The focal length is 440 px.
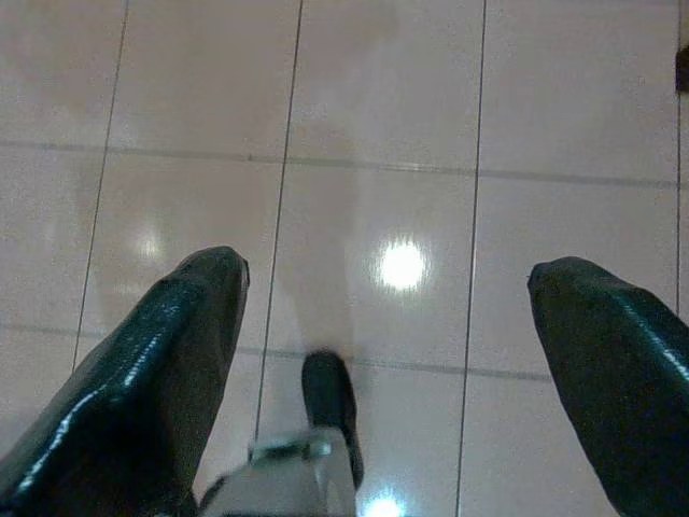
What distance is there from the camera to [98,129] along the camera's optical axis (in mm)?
705

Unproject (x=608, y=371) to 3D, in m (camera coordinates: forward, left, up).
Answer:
(0.073, -0.045, -0.020)

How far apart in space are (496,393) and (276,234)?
1.308 ft

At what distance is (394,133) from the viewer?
67.3cm

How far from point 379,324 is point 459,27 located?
484 mm

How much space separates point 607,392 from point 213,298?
0.070 metres

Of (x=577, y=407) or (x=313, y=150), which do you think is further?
(x=313, y=150)

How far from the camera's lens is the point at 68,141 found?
0.707m

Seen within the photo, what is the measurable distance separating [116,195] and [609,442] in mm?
749

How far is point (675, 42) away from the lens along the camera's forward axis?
664 mm

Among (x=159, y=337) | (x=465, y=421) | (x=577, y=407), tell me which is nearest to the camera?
(x=159, y=337)

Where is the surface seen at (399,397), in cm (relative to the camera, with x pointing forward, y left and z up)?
(62.8, -8.0, -21.0)

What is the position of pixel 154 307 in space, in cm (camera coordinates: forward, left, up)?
(6.8, 3.0, -0.8)

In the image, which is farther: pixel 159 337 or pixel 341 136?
pixel 341 136

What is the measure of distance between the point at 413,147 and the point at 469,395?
14.89 inches

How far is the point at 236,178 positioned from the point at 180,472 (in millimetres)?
645

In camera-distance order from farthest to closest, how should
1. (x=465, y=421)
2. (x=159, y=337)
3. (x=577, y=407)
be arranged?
(x=465, y=421) > (x=577, y=407) > (x=159, y=337)

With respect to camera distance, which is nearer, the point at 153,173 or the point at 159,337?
the point at 159,337

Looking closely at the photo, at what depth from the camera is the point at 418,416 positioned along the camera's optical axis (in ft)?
2.044

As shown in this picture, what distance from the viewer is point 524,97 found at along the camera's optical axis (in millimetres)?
668

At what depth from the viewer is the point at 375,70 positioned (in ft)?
2.252

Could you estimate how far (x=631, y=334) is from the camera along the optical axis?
0.067 m

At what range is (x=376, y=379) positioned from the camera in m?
0.633
